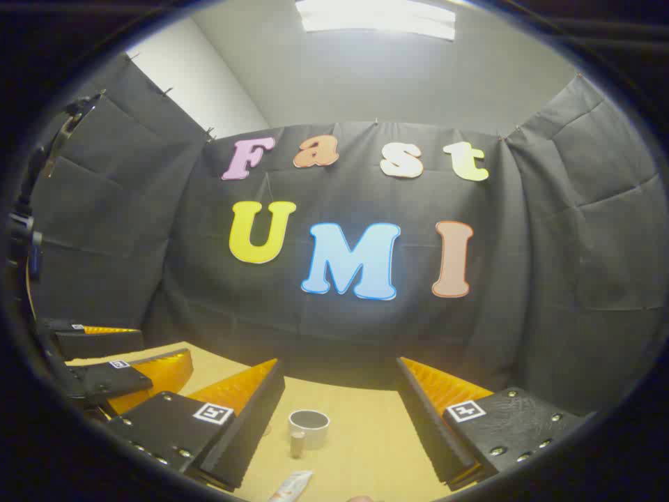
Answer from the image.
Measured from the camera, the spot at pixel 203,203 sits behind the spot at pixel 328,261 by 8.2 inches.
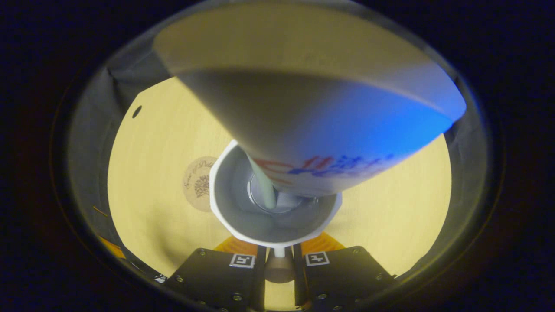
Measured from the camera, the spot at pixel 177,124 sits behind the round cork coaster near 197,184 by 1.5 inches.
